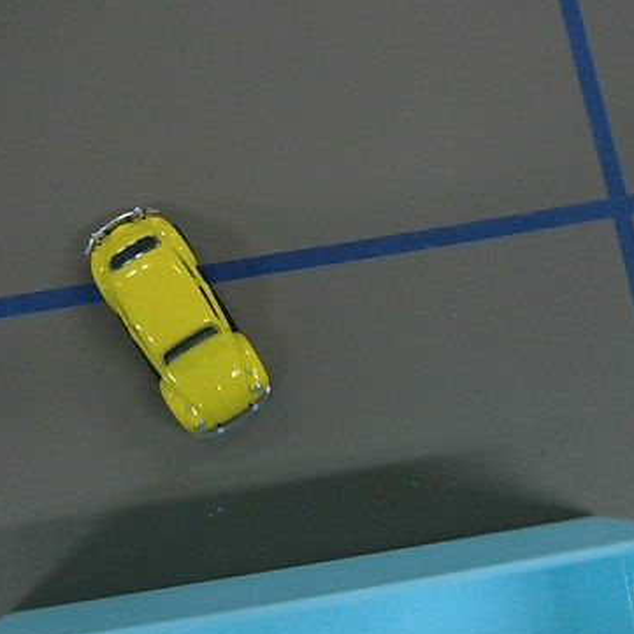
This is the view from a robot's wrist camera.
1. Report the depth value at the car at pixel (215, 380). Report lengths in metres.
From the lens, the car at pixel (215, 380) is about 0.374 metres away.
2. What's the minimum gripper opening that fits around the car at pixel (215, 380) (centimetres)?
In reality, the car at pixel (215, 380) is 4.2 centimetres wide.
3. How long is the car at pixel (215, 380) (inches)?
The estimated length of the car at pixel (215, 380) is 4.7 inches.
